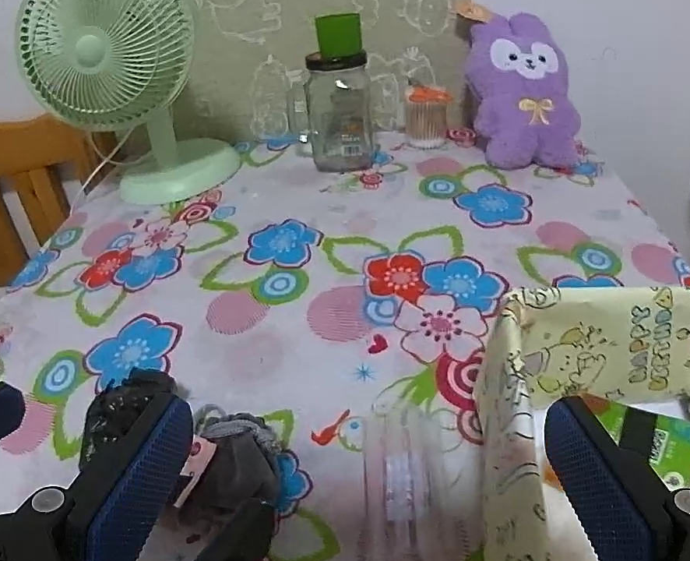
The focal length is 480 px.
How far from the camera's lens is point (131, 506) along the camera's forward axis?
8.2 cm

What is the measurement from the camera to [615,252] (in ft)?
1.299

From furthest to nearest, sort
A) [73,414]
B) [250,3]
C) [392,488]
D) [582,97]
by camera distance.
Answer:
[582,97]
[250,3]
[73,414]
[392,488]

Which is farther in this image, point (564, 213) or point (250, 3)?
point (250, 3)

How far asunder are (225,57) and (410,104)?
275 millimetres

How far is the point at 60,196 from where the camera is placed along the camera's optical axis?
73.7 centimetres

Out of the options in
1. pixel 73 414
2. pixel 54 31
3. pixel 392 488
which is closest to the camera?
pixel 392 488

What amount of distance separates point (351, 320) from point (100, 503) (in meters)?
0.291

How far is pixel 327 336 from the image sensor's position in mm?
350

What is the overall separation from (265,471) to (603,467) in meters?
0.189

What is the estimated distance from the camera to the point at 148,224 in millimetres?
516

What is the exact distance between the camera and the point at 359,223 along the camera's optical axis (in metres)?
0.473

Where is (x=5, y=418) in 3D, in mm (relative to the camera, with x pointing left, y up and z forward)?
(123, -50, 136)

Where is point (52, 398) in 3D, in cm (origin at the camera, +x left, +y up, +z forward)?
(22.9, -9.2, 31.7)

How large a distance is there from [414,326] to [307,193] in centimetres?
24.6

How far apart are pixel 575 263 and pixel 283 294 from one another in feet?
0.835

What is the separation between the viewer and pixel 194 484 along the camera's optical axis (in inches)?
8.50

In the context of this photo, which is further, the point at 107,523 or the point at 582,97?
the point at 582,97

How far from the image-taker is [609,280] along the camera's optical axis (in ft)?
1.200

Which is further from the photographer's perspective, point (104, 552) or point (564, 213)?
point (564, 213)

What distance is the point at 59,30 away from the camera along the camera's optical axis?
378 millimetres

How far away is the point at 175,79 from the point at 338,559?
1.521 feet

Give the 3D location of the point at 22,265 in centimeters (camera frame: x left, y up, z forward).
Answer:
(65.9, 2.7, 82.2)
